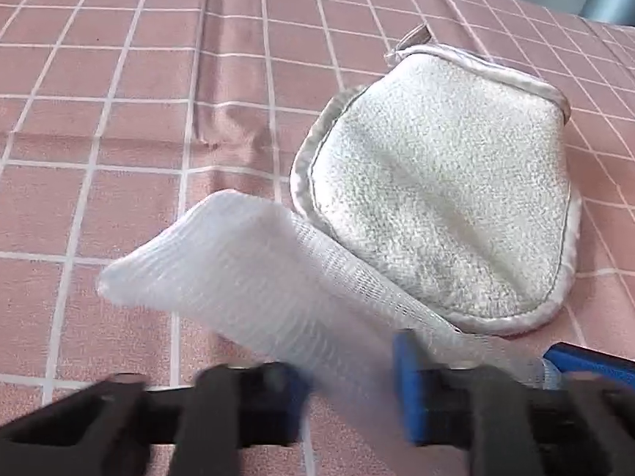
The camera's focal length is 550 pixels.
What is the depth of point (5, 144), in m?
0.19
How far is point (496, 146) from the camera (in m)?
0.25
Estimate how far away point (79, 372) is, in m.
0.14
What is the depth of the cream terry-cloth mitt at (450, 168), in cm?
25.5
